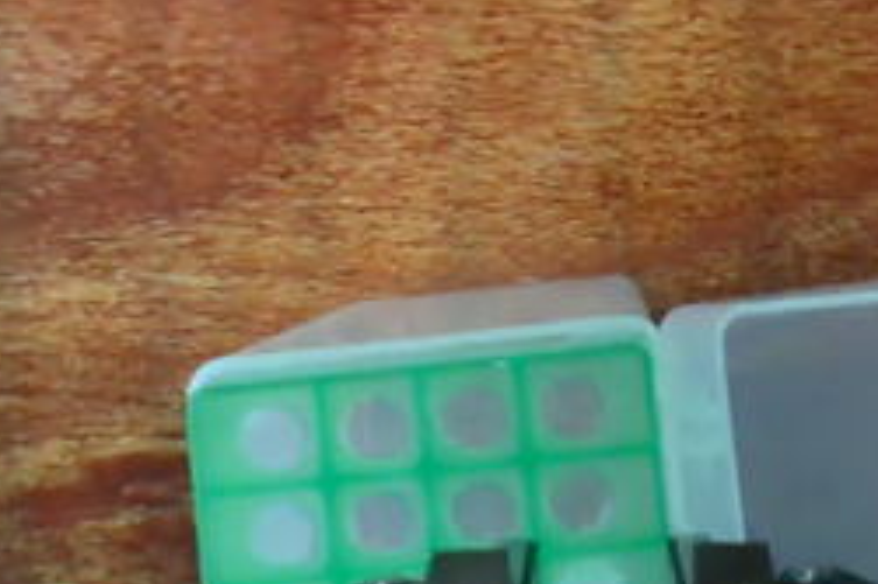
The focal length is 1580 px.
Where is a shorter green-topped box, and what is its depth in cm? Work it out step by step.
Position in the image: (432, 424)
Endpoints: (195, 484), (659, 448)
Size in the image = sqrt((659 - 195)^2 + (484 - 448)^2) = 465 px
True size: about 8.3 cm
Distance from the camera = focal length * true size / size in the image = 1580 * 8.3 / 465 = 28.2 cm
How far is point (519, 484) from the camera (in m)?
0.280
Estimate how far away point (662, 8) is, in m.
0.416
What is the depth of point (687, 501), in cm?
28.2
